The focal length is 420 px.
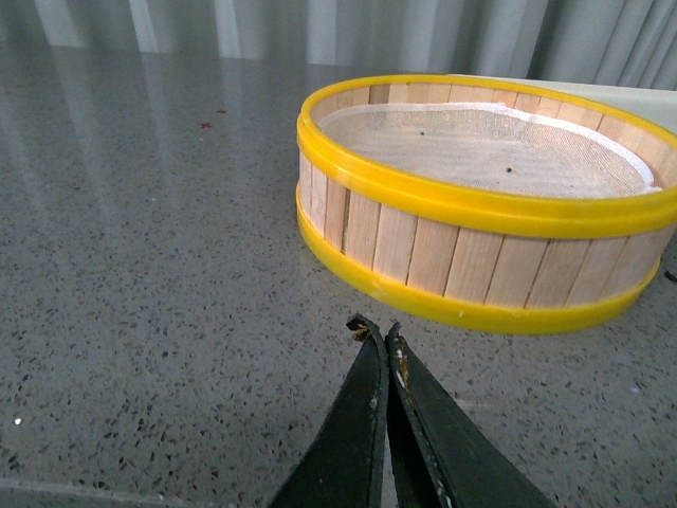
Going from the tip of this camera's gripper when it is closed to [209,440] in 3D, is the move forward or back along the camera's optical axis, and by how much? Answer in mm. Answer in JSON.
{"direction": "forward", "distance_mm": 41}

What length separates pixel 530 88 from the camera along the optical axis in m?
0.324

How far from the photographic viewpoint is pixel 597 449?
146 mm

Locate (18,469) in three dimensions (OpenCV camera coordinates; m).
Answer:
(-0.101, 0.066, 0.133)

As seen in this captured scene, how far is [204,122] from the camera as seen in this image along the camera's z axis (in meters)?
0.423

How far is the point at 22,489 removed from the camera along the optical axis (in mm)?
129

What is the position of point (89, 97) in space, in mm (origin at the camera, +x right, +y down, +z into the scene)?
(-284, -185, 477)

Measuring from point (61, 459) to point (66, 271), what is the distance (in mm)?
112

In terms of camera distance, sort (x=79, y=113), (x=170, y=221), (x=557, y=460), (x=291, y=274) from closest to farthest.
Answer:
(x=557, y=460), (x=291, y=274), (x=170, y=221), (x=79, y=113)

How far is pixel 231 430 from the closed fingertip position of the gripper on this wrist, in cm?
7.5

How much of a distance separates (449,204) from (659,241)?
10.1cm

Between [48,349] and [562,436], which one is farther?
[48,349]

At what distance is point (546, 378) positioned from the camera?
17.2cm

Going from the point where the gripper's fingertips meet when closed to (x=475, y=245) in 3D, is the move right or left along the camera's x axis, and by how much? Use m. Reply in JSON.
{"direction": "right", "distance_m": 0.046}

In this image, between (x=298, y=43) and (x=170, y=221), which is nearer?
(x=170, y=221)

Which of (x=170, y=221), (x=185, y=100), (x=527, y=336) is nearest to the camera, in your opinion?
(x=527, y=336)

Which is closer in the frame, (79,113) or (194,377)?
(194,377)

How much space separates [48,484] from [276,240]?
0.502 ft

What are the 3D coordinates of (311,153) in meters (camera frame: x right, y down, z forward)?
(-0.013, -0.052, 0.207)

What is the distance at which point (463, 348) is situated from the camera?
0.184 meters

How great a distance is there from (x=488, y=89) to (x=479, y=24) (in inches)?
16.06

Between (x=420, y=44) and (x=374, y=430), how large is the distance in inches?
27.59

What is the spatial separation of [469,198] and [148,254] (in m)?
0.171

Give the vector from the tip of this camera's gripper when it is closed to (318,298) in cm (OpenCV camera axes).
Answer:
(-1.8, -0.2, 10.6)

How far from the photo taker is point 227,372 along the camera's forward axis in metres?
0.167

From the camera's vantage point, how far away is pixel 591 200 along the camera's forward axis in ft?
0.524

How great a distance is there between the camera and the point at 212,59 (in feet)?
2.307
